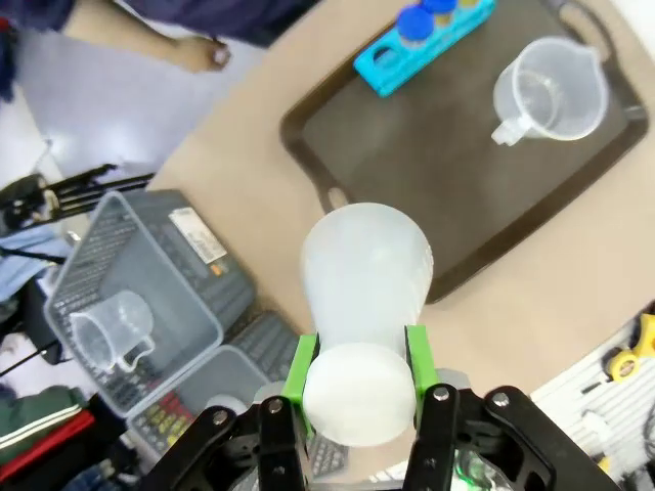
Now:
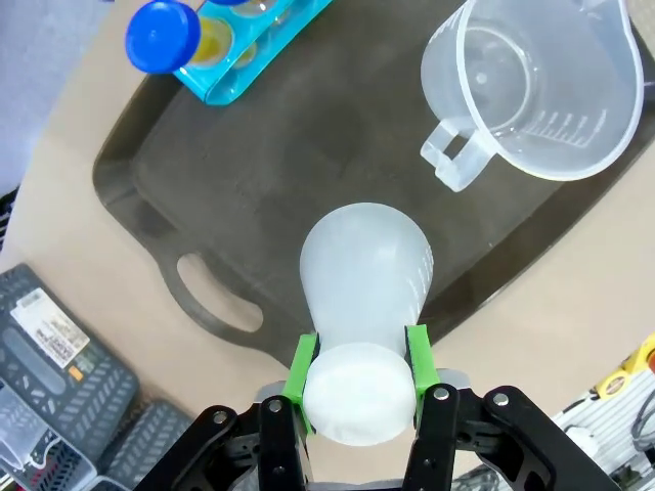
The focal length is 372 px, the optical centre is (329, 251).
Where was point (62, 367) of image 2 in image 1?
[206, 263]
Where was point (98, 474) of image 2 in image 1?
[222, 343]
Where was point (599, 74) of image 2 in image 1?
[587, 95]
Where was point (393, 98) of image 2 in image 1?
[476, 107]
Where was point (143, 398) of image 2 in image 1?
[256, 309]
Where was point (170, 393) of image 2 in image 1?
[281, 306]
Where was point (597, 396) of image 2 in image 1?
[610, 378]
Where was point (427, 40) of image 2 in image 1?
[497, 76]
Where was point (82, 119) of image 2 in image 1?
[267, 89]
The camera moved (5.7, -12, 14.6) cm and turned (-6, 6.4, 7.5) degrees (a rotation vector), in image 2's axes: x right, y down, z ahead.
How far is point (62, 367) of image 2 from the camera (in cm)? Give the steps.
Same point in image 1: (206, 263)
Lens distortion: too large to triangulate
Estimated depth ≈ 28.3 cm
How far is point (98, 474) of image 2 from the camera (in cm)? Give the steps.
Same point in image 1: (222, 343)
Lens distortion: too large to triangulate
Estimated depth ≈ 24.6 cm
